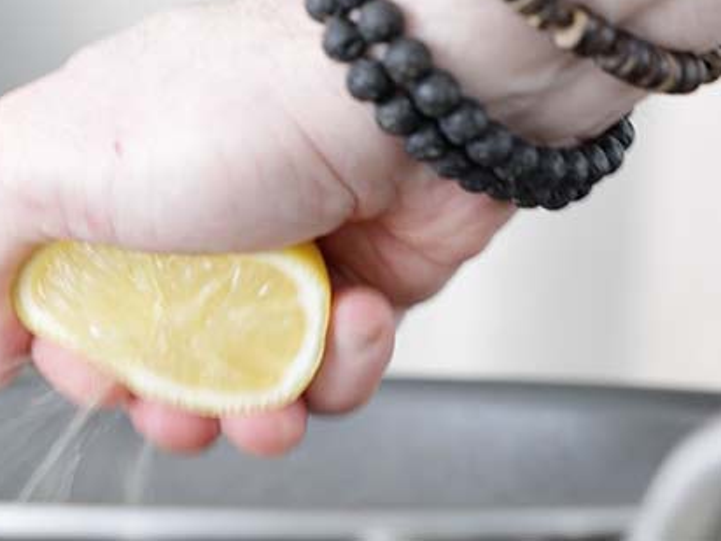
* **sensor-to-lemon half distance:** 62.4 centimeters
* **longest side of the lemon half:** 6.7 centimeters
